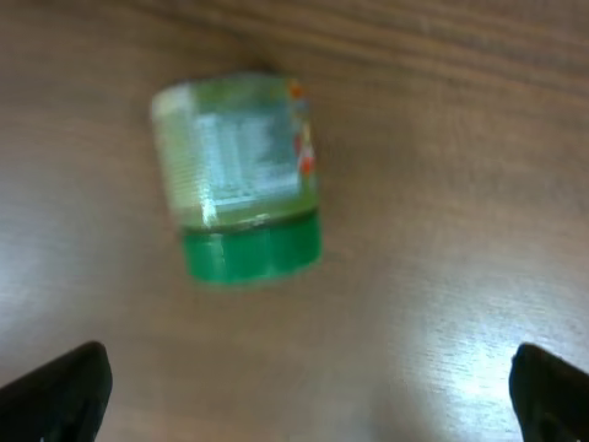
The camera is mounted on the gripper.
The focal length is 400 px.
Q1. If this image loads line by line from the bottom up, which of the green lid or the green-lidded jar appears on screen first?
A1. The green lid.

Q2. Which of the green lid or the green-lidded jar would a wiper moving upward from the image's bottom border reach sooner?
A2. The green lid.

